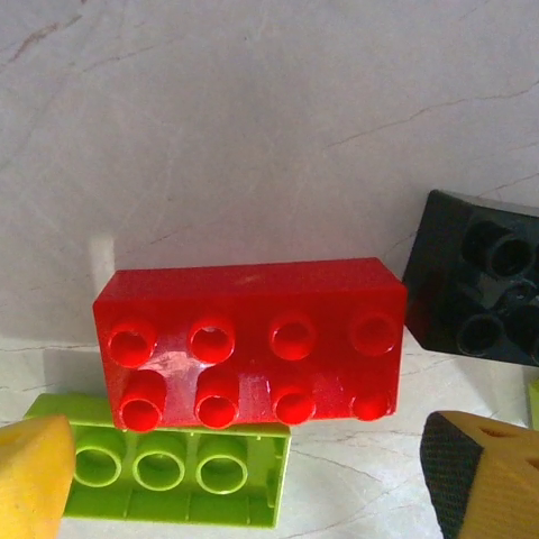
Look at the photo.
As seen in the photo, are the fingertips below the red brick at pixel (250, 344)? yes
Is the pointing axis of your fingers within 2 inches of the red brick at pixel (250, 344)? yes
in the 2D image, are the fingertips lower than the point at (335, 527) no
